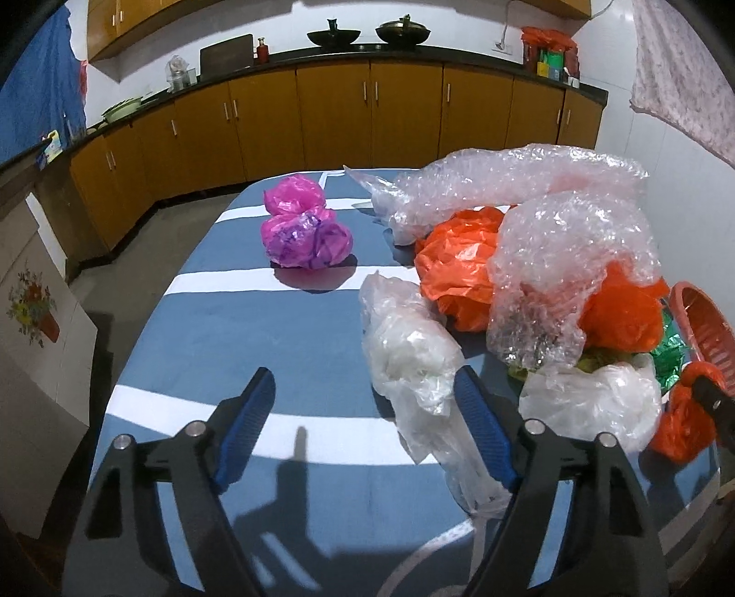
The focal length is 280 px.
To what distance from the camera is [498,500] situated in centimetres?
9.4

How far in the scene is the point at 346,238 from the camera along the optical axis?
0.715ft

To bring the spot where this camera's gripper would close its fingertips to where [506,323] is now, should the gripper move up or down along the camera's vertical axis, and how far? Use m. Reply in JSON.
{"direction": "up", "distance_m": 0.024}

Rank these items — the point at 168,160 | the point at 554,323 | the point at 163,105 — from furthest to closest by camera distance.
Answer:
the point at 168,160, the point at 163,105, the point at 554,323

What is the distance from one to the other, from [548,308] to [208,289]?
0.839 feet

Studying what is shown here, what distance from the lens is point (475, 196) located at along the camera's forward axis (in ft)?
0.506

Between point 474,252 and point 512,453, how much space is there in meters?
0.117

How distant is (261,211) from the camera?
12.77 inches

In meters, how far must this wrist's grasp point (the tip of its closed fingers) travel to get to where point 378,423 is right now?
0.039

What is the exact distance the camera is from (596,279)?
94 millimetres

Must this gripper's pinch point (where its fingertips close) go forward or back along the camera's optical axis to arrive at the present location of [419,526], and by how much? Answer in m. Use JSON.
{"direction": "back", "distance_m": 0.026}

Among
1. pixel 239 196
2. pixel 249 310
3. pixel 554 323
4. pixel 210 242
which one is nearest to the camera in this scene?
pixel 554 323

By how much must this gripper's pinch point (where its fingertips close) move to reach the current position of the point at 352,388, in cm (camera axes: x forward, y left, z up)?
(3.2, 0.9, -1.8)

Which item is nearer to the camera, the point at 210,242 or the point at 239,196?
the point at 210,242

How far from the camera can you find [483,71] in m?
1.026

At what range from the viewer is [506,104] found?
3.770 ft

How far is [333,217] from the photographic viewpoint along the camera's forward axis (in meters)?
0.238

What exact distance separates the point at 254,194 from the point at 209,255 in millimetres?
146

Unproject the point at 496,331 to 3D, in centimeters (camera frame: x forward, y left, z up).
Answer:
(12.7, -6.3, -1.5)

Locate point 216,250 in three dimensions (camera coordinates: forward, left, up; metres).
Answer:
(0.271, 0.163, 0.054)

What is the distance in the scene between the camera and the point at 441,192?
17.1 cm

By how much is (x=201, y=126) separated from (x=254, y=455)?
5.748 feet

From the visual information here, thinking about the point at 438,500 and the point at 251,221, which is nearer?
the point at 438,500

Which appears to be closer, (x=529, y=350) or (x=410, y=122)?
(x=529, y=350)

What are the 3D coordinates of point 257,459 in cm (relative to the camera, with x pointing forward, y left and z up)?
(13.0, 6.1, -8.8)

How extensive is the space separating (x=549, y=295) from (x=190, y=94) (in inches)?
71.44

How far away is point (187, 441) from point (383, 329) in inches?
3.67
